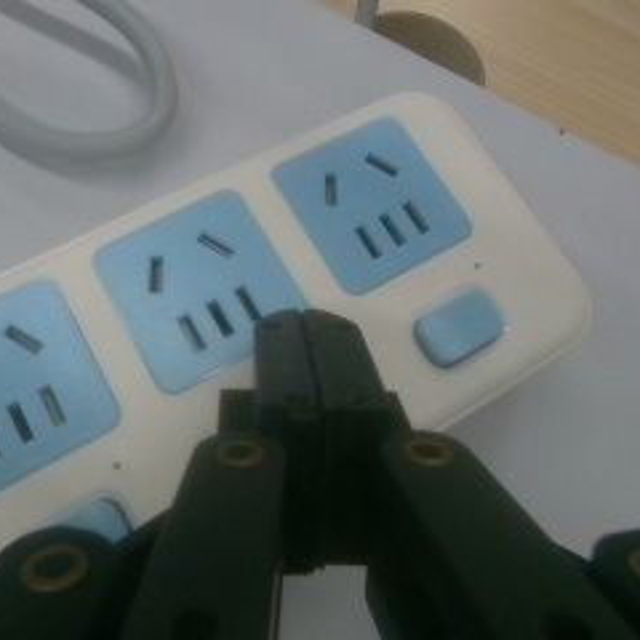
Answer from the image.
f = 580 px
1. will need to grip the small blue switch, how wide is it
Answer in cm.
1.2 cm
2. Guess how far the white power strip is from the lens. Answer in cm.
11.1 cm
